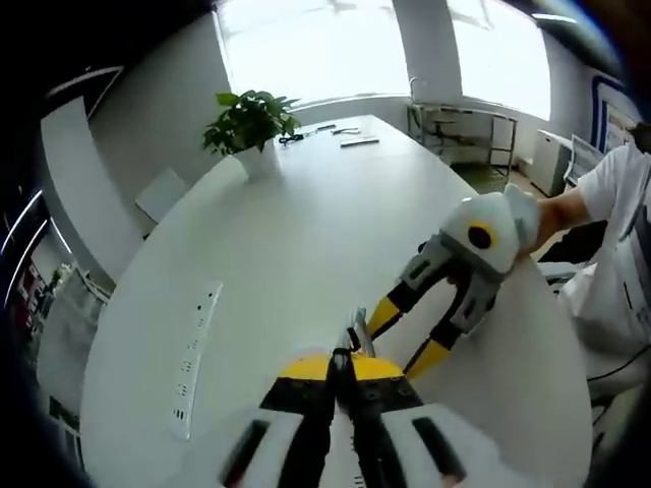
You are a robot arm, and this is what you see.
Q: which is deeper point <412, 332> or point <190, 210>
Answer in a sentence.
A: In terms of distance to the camera, between point <412, 332> and point <190, 210> the larger belongs to point <190, 210>.
Q: Give me the range from the camera to point <361, 297>. Answer in a sentence.
A: Seen from the camera, point <361, 297> lies at a depth of 29.4 centimetres.
Q: Compute the depth of point <478, 298> in camera coordinates. Answer in a sentence.
A: The scene depth at point <478, 298> is 16.6 centimetres.
Q: Please estimate how far point <220, 170> lies from point <212, 418>. Answer in a sentence.
A: Measured in 3D, the distance from point <220, 170> to point <212, 418> is 124.4 centimetres.
